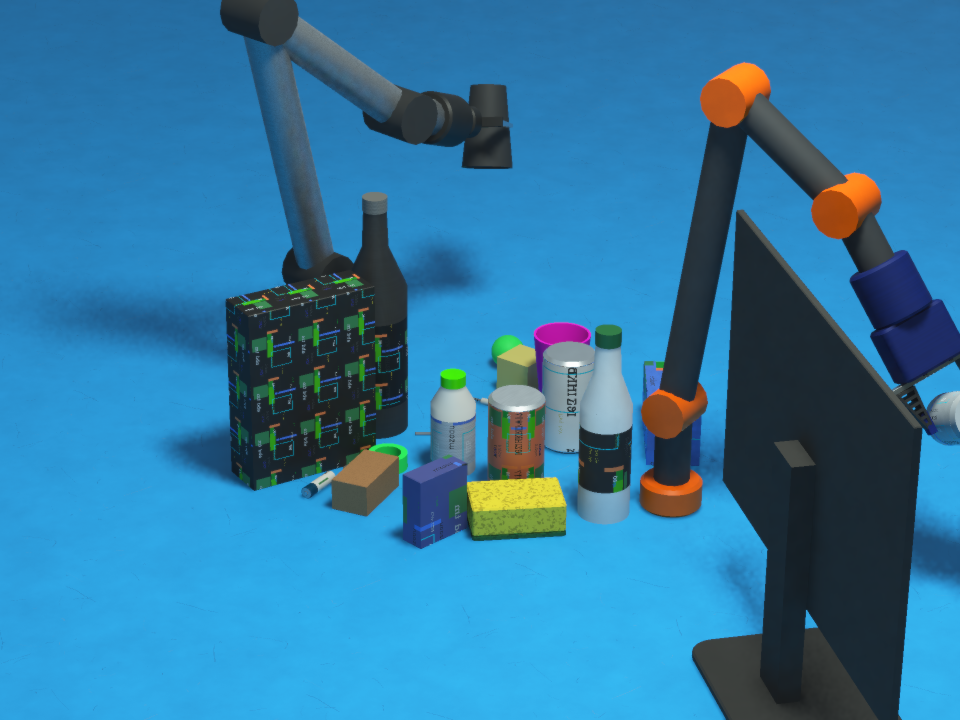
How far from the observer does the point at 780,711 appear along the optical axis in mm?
2760

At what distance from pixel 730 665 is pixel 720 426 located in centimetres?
57.3

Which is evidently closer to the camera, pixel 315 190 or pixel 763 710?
pixel 763 710

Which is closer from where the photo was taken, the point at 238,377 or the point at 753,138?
the point at 753,138

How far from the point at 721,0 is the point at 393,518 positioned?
6.592 ft

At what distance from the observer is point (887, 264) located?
2.884 metres

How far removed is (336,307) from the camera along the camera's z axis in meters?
3.164

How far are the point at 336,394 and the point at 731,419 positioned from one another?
520 mm

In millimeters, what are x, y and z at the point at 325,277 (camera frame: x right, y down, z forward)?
(-181, -96, 3204)

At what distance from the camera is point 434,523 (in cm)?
307.8

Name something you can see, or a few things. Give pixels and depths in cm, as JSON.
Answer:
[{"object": "can", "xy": [516, 433], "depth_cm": 314.0}]

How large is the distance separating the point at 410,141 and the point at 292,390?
346mm

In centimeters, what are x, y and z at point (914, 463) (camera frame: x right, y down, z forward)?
(38.2, 9.1, 241.0)

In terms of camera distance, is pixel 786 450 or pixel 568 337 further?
pixel 568 337

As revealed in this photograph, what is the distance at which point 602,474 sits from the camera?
10.188 ft

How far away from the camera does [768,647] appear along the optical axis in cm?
278.2

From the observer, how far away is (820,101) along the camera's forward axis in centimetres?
442.0

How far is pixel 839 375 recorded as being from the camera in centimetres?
257.5
